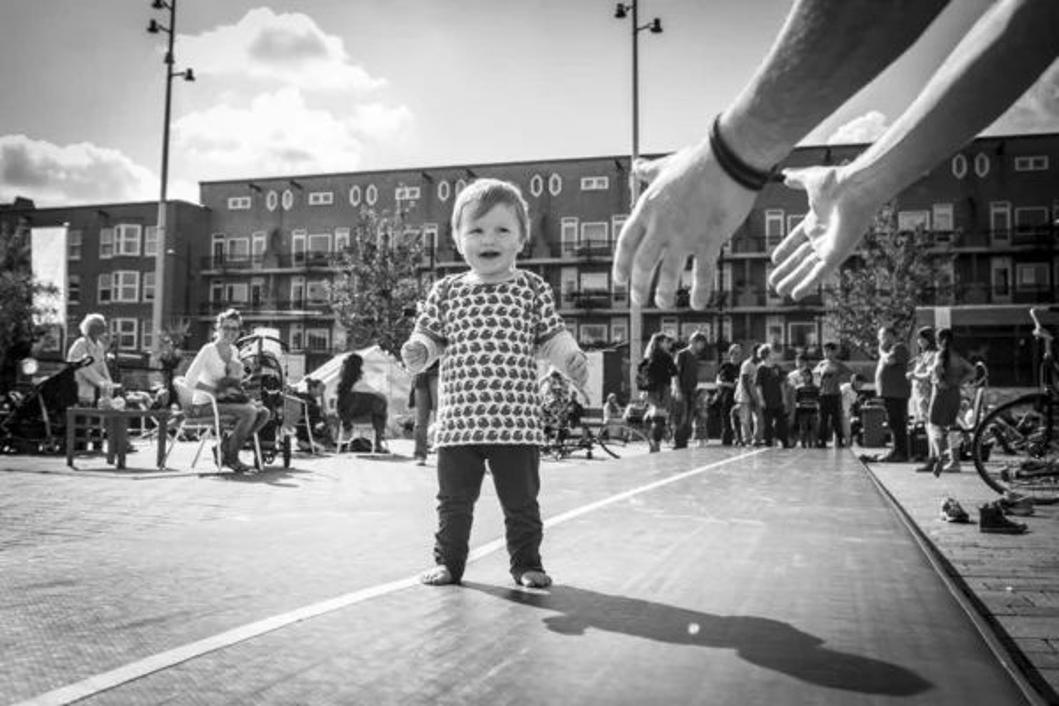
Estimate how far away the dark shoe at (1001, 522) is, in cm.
469.5
